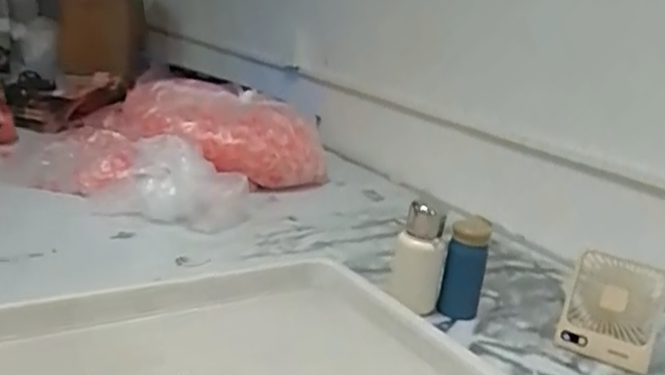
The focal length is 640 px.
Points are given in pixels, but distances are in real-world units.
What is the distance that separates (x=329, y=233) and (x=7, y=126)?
81.8 centimetres

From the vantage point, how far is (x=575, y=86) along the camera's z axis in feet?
5.342

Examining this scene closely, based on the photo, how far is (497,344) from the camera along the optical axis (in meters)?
0.999

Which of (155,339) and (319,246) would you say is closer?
(155,339)

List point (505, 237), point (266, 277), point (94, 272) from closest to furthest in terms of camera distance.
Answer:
point (266, 277), point (94, 272), point (505, 237)

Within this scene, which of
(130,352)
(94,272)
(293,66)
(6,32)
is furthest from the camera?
(293,66)

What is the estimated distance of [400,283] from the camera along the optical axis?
1119 millimetres

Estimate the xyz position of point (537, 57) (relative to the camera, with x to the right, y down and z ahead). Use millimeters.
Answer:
(506, -320, 1586)

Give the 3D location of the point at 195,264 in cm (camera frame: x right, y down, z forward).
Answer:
(-24.7, 13.9, 116.1)

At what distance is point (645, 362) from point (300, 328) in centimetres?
51.6

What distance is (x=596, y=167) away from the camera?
1.806 m

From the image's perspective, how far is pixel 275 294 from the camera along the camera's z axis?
0.987 metres

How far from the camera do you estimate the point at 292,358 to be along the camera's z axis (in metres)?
0.949

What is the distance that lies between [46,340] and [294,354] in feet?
1.113

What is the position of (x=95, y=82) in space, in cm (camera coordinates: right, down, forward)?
(-74.2, -32.9, 200.9)

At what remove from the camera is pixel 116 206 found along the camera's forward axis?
1260 mm

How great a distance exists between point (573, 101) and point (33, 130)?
137.1 centimetres

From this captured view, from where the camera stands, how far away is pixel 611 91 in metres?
1.648

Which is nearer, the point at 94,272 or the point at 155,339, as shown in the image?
the point at 155,339

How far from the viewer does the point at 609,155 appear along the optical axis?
176.5 centimetres

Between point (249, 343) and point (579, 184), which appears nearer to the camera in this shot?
point (249, 343)

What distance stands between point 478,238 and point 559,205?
0.929m

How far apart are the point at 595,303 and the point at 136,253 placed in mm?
821
